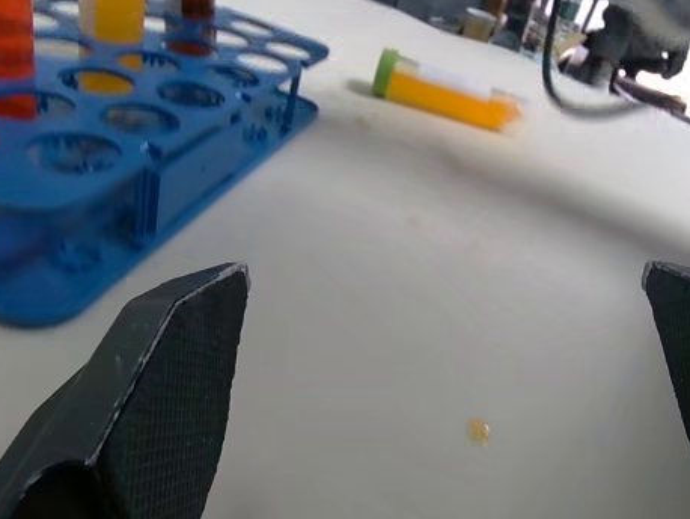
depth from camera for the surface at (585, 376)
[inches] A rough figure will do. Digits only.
9
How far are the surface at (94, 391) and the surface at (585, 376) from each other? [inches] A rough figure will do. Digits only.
8
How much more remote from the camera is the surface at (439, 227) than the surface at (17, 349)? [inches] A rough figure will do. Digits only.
4
